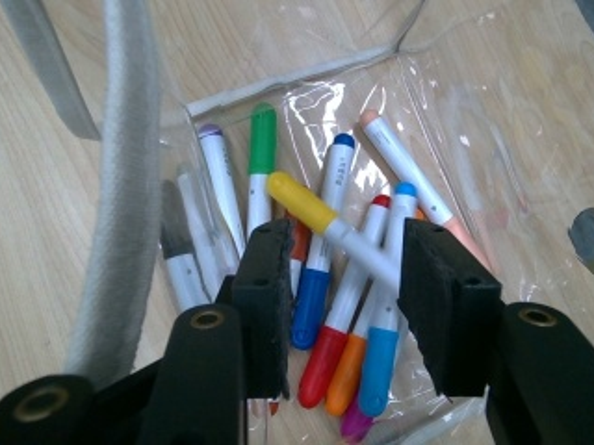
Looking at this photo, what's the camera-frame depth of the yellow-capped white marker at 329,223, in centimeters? Around 22.3 centimeters.
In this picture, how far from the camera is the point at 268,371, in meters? Somewhere near 0.078 meters.
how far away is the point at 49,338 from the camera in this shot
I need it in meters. Approximately 0.232 meters.
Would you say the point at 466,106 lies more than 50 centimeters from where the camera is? No
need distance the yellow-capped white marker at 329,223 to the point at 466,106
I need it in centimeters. Roughly 14.7 centimeters.
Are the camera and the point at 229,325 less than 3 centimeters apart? No
